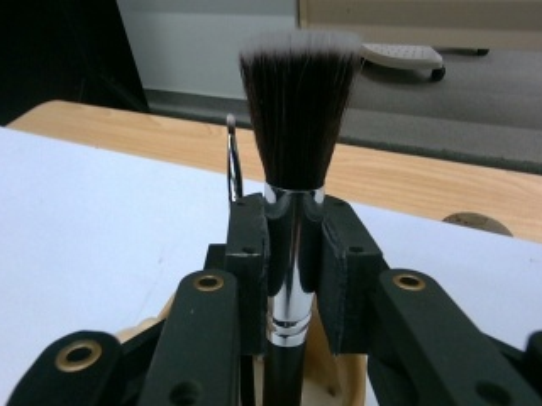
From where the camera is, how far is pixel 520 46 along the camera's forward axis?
1.069 m

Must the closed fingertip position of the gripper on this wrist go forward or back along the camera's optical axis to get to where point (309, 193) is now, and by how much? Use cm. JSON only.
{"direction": "back", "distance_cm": 2.4}

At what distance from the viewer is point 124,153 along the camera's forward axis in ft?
1.277

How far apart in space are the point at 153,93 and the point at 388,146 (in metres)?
1.063

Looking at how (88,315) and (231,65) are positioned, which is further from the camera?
(231,65)

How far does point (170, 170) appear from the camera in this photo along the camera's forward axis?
0.329m

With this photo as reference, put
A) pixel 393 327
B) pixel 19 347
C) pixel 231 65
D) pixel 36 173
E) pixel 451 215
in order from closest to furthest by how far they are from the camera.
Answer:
1. pixel 393 327
2. pixel 19 347
3. pixel 451 215
4. pixel 36 173
5. pixel 231 65

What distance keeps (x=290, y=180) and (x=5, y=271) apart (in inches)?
10.51

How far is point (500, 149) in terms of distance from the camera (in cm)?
126.2

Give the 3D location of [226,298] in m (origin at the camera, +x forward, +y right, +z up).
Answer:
(0.066, -0.008, -0.017)

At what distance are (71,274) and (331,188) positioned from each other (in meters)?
0.210

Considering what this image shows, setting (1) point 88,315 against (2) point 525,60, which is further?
(2) point 525,60

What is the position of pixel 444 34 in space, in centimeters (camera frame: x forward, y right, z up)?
(112.4, 52.2, 50.8)

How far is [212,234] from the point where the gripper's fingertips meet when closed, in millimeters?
162

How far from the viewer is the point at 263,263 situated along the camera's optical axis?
0.255 ft

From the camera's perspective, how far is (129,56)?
1.341m

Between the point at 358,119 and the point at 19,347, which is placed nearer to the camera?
the point at 19,347

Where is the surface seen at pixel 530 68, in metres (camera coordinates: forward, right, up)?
(1.627, 1.124, 0.583)

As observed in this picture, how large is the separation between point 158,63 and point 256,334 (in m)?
1.646

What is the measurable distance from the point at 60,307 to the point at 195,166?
0.175m

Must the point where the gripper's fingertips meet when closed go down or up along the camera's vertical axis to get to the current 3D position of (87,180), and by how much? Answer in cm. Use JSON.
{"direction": "up", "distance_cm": 3.0}

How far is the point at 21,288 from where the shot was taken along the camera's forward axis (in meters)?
0.246

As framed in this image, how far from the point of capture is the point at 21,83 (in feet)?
3.999

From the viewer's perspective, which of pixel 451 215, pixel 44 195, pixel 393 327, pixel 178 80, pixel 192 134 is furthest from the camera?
pixel 178 80

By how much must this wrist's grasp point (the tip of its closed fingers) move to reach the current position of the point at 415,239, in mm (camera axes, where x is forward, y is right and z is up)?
(136, 92, -16)

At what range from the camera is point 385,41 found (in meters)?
1.202

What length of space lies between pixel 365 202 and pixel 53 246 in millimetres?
246
